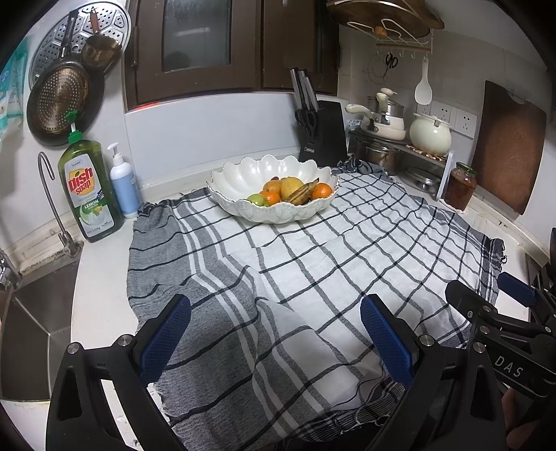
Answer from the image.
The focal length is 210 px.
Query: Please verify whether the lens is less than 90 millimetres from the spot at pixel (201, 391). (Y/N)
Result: N
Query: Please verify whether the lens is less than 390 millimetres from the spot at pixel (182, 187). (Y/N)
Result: N
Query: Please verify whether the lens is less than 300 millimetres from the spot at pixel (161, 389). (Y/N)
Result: Y
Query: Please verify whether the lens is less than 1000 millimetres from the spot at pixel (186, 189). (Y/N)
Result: Y
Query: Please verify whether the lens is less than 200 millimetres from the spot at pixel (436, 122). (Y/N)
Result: N
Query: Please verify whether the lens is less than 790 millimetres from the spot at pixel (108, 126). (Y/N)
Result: Y
